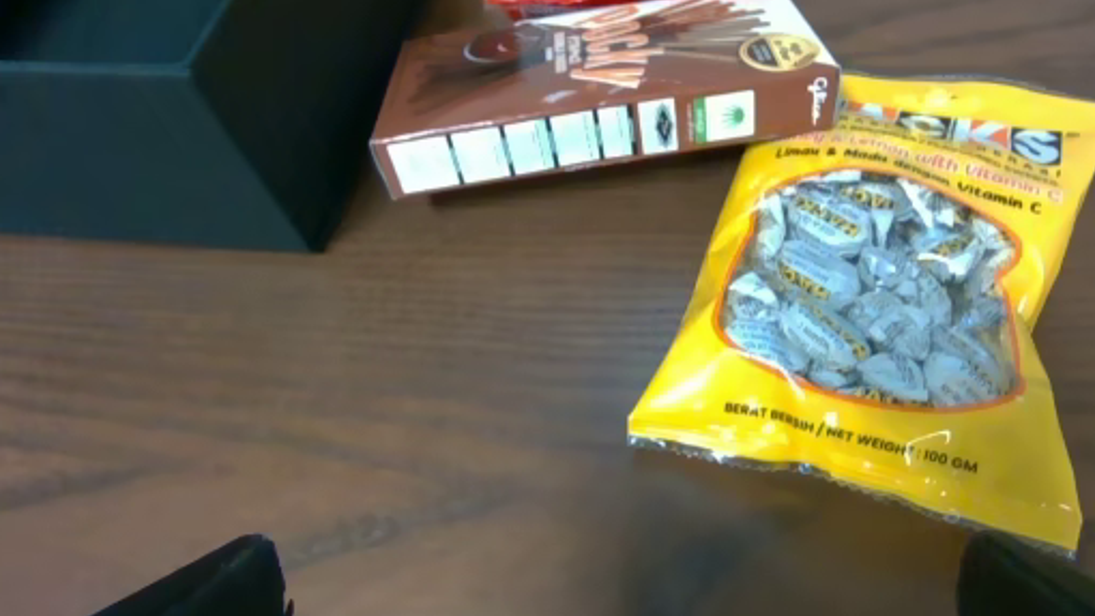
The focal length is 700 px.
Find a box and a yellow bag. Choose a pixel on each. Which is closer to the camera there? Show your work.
Box: at (619, 84), depth ≈ 21.9 cm
Yellow bag: at (853, 370), depth ≈ 17.9 cm
Depths: 17.9 < 21.9
Closer to the camera: yellow bag
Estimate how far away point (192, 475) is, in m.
0.202
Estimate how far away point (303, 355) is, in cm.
22.1
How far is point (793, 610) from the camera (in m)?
0.175
